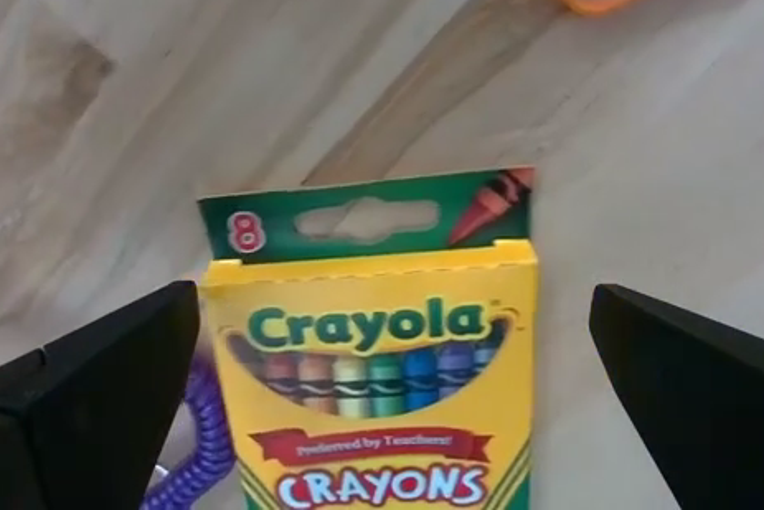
At what distance from the camera does the crayon box seen at 373,362 appear? Round it. Reply in plain English.
The estimated depth of the crayon box seen at 373,362 from the camera is 12 centimeters.
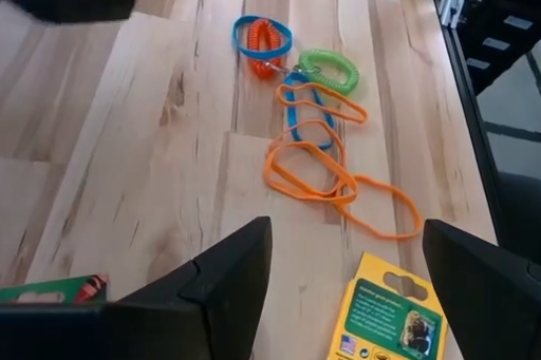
At what distance from the camera does the crayon box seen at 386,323 appear? Round it. Reply in plain English.
The estimated depth of the crayon box from the camera is 21 centimeters.
